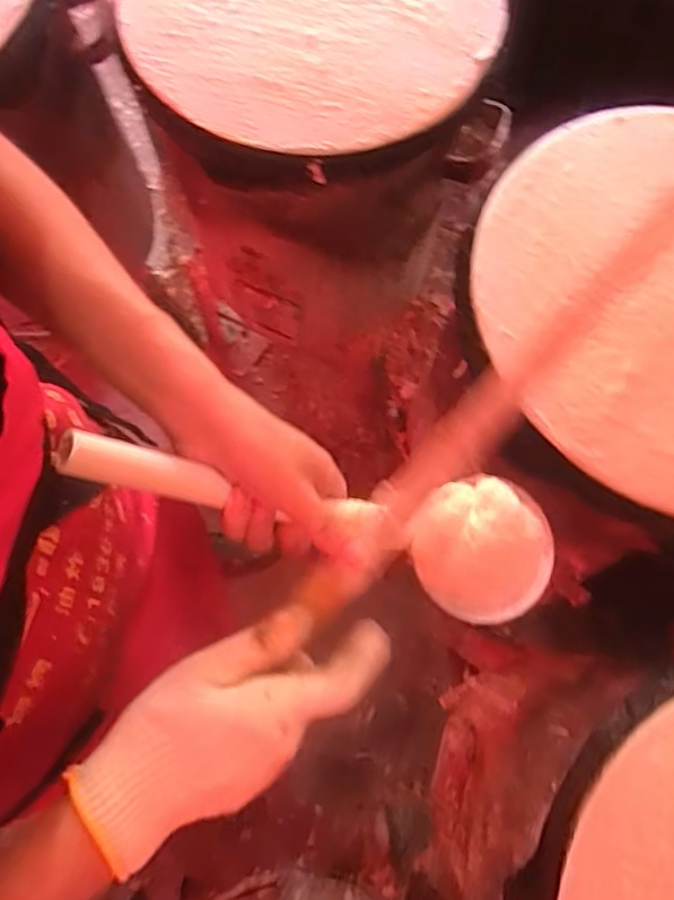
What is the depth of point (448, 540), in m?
0.380
